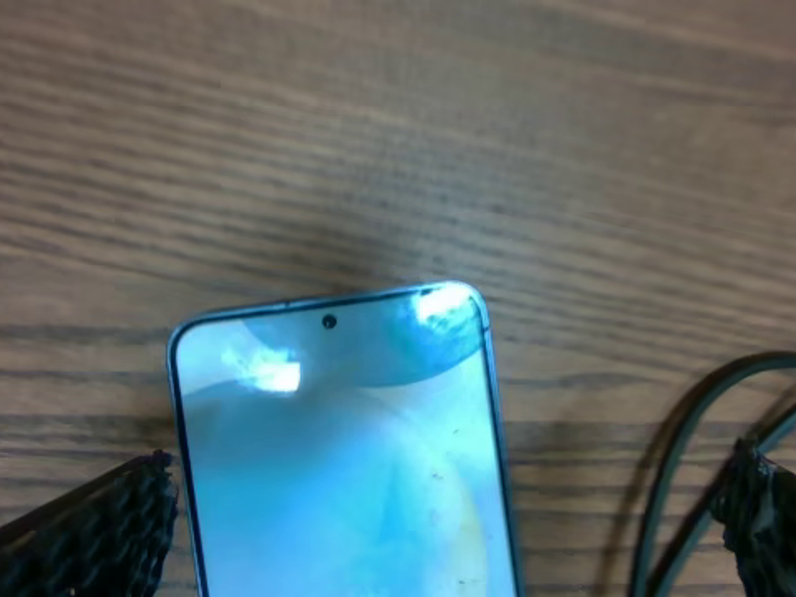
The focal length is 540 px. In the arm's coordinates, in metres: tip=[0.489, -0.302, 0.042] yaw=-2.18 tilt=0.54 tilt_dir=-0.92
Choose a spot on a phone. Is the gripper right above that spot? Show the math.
Phone: at (335, 395)
Where the gripper would land: (403, 448)
Error right in the picture ≈ -0.016 m
Error up in the picture ≈ 0.013 m
Picture right, in the arm's axes = (cos(yaw), sin(yaw)) = (cos(-2.18), sin(-2.18)) = (-0.572, -0.820)
Picture up, in the arm's axes = (-sin(yaw), cos(yaw)) = (0.820, -0.572)
Move = error right · picture right + error up · picture up = -0.016 · (-0.572, -0.820) + 0.013 · (0.820, -0.572) = (0.020, 0.006) m
New position = tip + move = (0.489, -0.302) + (0.020, 0.006) = (0.509, -0.296) m
Length of the move = √(0.020² + 0.006²) = 0.021 m
Lined up (within 0.02 m)? 0.021 ≥ 0.02, so no
